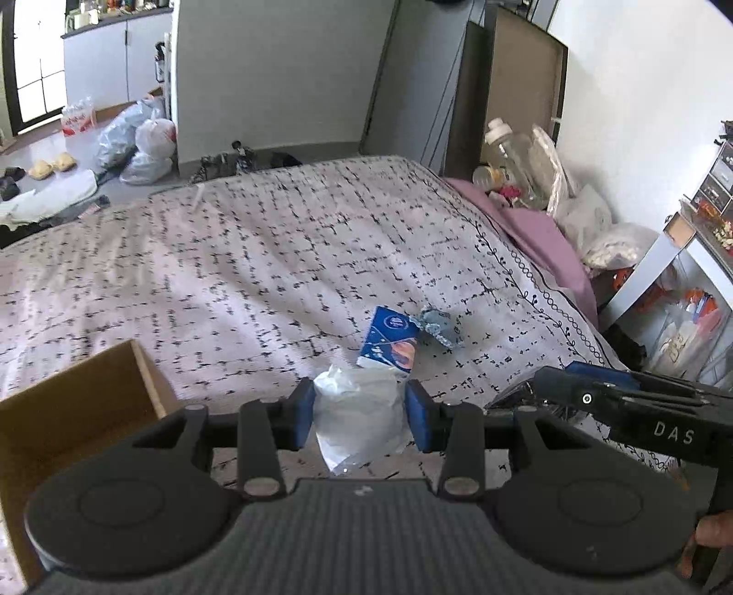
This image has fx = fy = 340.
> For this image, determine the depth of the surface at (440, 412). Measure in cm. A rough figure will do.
Around 10cm.
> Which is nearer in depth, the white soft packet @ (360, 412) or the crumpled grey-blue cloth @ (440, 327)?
Closer: the white soft packet
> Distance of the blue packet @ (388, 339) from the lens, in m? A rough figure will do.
It's about 0.34m away.
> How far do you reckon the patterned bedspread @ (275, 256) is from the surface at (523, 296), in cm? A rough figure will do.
Roughly 34cm in a straight line.
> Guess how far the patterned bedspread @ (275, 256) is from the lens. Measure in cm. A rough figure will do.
I'd estimate 41cm.
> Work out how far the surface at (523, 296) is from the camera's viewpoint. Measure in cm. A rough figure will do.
Around 45cm.
